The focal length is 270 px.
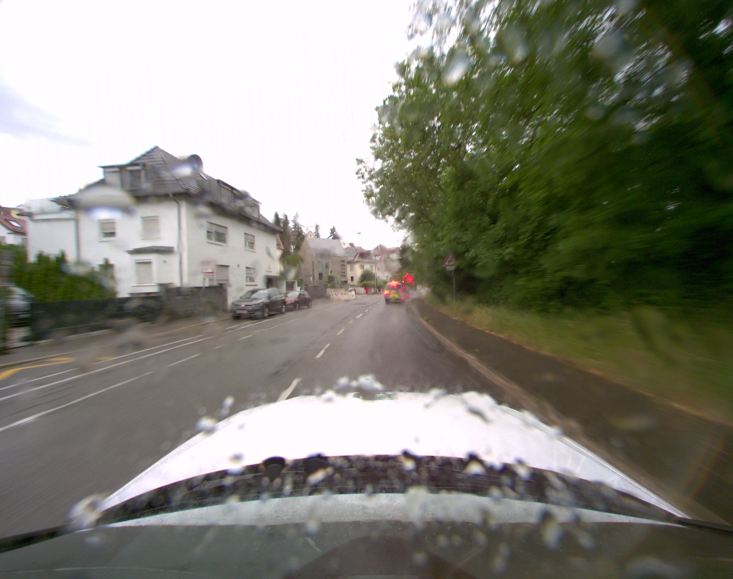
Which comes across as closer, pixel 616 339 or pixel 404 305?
pixel 616 339

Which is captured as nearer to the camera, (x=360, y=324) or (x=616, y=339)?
(x=616, y=339)

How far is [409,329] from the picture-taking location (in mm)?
10102

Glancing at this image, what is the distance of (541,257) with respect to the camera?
18.1ft

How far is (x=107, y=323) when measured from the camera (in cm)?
1039

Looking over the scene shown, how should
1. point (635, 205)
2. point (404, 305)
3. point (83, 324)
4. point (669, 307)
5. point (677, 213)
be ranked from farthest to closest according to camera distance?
point (404, 305) → point (83, 324) → point (669, 307) → point (635, 205) → point (677, 213)

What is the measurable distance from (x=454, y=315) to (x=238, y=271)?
58.1 feet

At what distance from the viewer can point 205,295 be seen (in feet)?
51.6

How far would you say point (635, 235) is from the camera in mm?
4304

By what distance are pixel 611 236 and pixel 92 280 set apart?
65.3ft

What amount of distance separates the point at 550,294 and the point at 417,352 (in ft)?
17.7

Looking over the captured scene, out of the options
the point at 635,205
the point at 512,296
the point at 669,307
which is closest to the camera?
the point at 635,205

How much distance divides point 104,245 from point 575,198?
967 inches

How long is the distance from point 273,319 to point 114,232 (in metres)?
13.3

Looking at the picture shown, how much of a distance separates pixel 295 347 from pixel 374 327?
4.04m

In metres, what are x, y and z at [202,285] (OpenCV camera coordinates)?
(-11.33, -0.19, 18.31)

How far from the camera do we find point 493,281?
1208cm

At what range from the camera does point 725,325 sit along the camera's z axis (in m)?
4.19

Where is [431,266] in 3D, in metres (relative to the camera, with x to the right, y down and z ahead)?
(4.18, -1.48, 19.24)

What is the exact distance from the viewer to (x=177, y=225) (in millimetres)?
17117

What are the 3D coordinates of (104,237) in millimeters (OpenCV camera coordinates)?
(-17620, -3292, 18098)

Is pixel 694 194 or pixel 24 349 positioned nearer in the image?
pixel 694 194

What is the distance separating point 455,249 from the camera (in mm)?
12166
